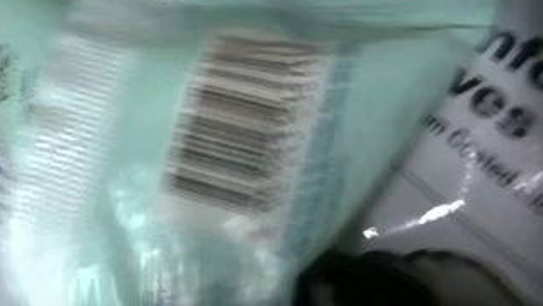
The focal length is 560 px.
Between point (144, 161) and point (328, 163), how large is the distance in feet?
0.08

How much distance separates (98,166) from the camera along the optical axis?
7.9cm

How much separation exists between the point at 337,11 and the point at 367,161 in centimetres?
2.3

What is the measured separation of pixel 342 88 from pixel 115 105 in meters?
0.03

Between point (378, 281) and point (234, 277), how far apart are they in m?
0.03

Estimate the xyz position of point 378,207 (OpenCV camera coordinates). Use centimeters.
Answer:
(1.6, 0.9, 8.9)

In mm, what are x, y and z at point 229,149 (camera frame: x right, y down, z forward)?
(-6, 0, 75)

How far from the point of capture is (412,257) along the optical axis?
9.0 centimetres

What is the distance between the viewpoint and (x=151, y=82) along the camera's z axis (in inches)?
3.08

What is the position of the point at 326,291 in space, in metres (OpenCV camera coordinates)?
(0.009, 0.022, 0.091)

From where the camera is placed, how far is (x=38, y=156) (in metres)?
0.08

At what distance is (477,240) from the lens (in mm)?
88

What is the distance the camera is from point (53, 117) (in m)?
0.08

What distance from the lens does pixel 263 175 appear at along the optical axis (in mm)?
75

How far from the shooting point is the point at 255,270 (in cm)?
7.4

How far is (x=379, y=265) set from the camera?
0.09 meters

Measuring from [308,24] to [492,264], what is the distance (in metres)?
0.04

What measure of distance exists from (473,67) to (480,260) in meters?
0.03
